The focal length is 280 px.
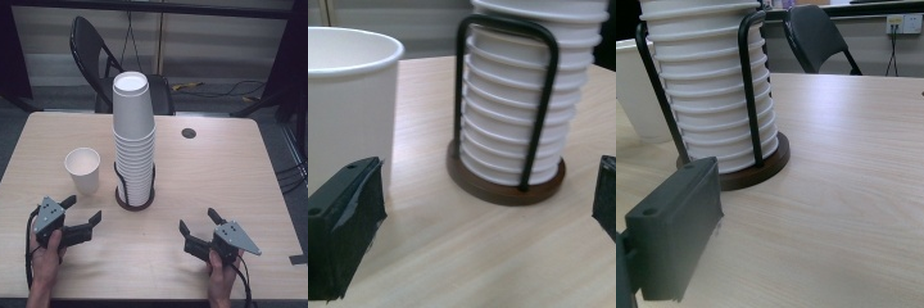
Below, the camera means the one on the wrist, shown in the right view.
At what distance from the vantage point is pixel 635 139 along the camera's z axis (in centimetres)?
36.8

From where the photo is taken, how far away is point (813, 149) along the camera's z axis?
0.279m

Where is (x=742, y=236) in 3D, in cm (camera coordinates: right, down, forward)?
(-1.8, 5.5, 18.8)

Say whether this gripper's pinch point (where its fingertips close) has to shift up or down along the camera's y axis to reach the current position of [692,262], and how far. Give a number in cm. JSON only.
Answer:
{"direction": "down", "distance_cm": 2.4}

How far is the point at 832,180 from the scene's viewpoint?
0.744 feet

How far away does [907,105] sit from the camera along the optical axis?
1.128 ft

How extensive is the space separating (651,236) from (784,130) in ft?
0.882

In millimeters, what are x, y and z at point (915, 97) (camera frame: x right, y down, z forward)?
(205, -81, 371)

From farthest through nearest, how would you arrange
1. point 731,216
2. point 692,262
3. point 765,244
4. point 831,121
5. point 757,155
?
1. point 831,121
2. point 757,155
3. point 731,216
4. point 765,244
5. point 692,262

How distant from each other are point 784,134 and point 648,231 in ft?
0.848

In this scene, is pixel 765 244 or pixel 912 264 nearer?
pixel 912 264

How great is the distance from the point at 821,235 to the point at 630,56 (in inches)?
9.79

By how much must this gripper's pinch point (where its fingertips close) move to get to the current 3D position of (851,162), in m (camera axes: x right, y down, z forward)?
(0.051, 0.001, 0.135)

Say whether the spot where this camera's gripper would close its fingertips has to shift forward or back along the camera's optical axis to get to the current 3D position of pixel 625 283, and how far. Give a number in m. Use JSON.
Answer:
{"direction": "back", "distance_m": 0.057}

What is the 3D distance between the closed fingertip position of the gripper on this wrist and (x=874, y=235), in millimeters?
85

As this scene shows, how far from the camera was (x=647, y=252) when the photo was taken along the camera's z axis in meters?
0.070

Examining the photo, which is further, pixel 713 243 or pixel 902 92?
pixel 902 92

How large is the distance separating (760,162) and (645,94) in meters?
0.158

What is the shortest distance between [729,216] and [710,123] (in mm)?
71

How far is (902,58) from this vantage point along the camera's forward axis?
4.618 feet

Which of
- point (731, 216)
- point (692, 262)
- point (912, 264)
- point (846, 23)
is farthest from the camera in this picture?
point (846, 23)

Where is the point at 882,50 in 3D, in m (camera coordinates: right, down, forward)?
(0.608, -0.560, 1.444)

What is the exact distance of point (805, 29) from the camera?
0.879 metres

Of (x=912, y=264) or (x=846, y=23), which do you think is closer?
(x=912, y=264)

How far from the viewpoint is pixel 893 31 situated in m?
1.348

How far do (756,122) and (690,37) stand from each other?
0.074 metres

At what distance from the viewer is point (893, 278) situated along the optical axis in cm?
14.0
